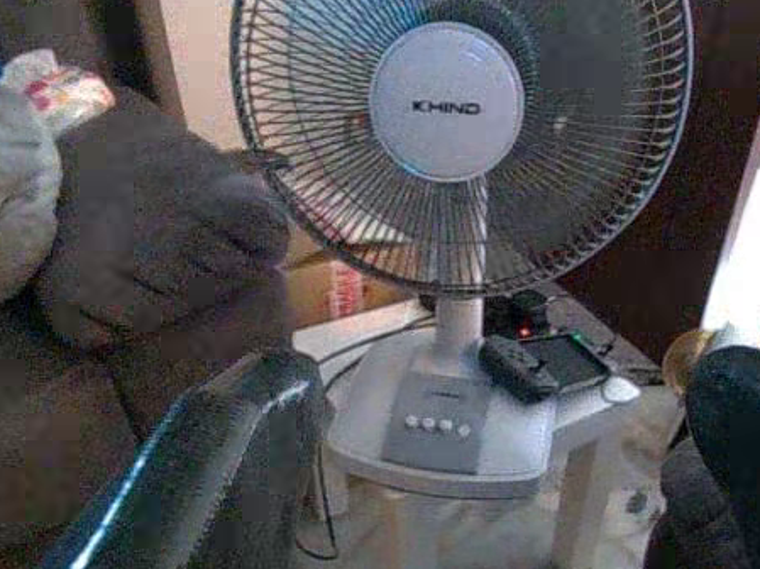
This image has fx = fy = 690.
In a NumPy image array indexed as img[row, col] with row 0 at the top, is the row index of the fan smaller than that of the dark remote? yes
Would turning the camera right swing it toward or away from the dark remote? toward
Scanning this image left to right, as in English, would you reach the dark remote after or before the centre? after
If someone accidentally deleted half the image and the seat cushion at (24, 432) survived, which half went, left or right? right
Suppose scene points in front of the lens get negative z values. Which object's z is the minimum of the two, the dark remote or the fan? the dark remote
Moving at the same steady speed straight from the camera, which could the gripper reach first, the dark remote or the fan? the fan
